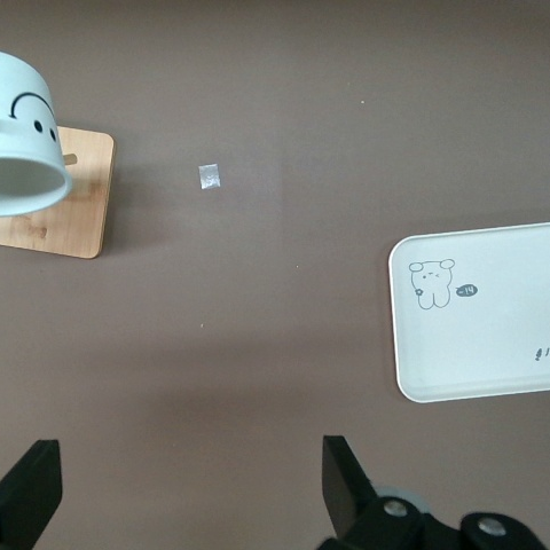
From the hand camera's perspective, the small scrap at pixel (210, 177) is offset from the gripper centerline by 16 centimeters up.
The gripper's remaining advance to be level with the small scrap at pixel (210, 177) is 42 centimeters.
